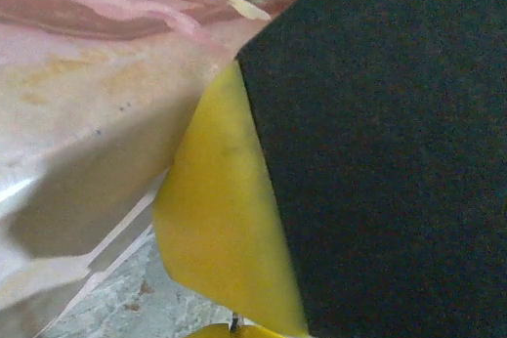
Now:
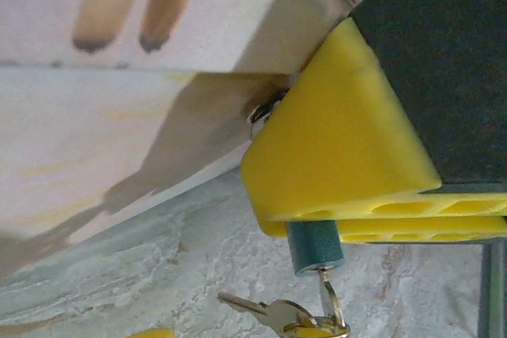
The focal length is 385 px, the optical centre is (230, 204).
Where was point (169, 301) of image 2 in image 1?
out of view
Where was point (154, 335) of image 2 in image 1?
on the gripper
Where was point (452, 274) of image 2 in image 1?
out of view
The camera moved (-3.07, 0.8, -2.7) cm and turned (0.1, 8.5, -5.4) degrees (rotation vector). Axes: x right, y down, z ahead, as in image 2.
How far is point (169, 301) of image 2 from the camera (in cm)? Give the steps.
Match in image 1: out of view, so can't triangulate
Depth by eye ≈ 13.3 cm
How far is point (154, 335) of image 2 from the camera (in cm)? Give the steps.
Match in image 1: it moves with the camera, so can't triangulate
Depth by eye ≈ 8.4 cm
